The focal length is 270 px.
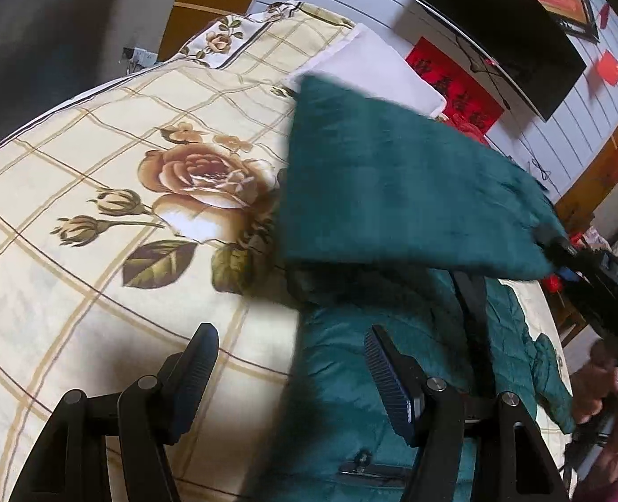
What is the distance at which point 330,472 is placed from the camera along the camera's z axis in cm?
13.1

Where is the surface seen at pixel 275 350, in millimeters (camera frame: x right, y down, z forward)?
(-25, 77, 201)

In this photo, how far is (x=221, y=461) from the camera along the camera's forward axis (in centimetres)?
13.0

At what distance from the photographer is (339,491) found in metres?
0.124

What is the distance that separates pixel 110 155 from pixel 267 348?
27.2 cm

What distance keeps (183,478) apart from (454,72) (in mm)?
1329

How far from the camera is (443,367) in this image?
235 mm

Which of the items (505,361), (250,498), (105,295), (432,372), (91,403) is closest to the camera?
(91,403)

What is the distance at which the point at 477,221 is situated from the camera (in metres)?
0.159

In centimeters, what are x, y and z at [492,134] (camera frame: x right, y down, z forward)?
(85.1, -54.6, 97.5)

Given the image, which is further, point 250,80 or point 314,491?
point 250,80

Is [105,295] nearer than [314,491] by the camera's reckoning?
No

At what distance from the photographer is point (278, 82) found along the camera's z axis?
2.023 feet

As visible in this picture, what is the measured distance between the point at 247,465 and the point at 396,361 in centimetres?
13.2

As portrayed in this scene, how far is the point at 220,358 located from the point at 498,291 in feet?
1.573

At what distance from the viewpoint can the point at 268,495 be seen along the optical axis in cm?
10.9

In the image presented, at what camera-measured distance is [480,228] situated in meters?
0.158

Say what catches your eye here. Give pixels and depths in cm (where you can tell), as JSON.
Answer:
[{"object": "dark green puffer jacket", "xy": [342, 403], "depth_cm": 16.7}, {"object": "cream checked bedspread", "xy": [71, 240], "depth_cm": 16.5}, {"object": "raised sleeve", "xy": [401, 183]}]
